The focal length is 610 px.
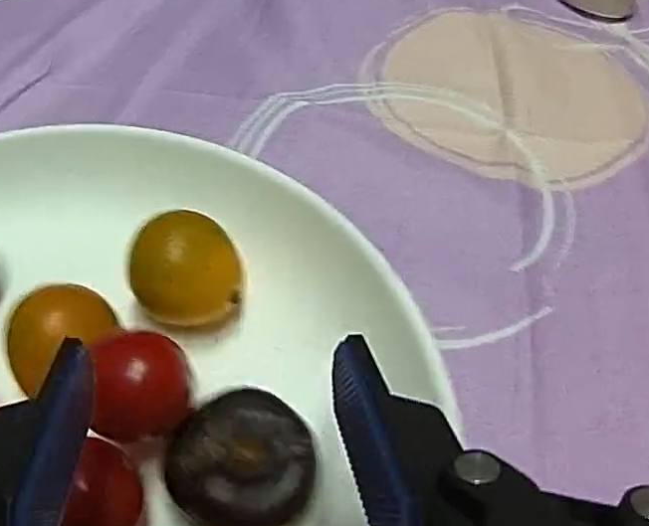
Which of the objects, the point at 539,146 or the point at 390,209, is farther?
the point at 539,146

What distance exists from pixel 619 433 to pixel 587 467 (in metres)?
0.018

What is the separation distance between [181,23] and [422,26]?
0.145 meters

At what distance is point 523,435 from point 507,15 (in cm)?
27.5

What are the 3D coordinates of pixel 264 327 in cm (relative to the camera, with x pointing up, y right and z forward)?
(-2.1, -1.9, 19.3)

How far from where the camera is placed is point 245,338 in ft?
0.630

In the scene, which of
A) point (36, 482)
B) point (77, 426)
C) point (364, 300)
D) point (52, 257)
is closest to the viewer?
point (36, 482)

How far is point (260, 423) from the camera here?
0.152 meters

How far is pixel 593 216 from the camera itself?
24.3 centimetres

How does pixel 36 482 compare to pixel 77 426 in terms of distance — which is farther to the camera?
pixel 77 426

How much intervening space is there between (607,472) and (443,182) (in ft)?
0.449

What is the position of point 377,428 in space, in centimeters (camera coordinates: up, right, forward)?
(-2.6, 0.9, 9.5)

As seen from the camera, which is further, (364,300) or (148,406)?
(364,300)

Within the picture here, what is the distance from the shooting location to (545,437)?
0.600 ft

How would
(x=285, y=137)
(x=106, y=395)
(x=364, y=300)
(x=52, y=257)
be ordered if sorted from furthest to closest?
(x=285, y=137), (x=52, y=257), (x=364, y=300), (x=106, y=395)

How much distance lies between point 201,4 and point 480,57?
177 millimetres

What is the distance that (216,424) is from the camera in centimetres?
15.0

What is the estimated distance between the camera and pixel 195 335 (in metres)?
0.193

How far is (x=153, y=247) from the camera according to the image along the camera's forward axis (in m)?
0.176

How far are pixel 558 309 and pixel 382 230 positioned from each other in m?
0.075

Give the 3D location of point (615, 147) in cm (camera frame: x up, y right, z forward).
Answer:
(5.1, 14.4, 27.1)

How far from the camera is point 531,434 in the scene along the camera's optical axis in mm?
184

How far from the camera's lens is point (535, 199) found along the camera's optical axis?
0.250 metres
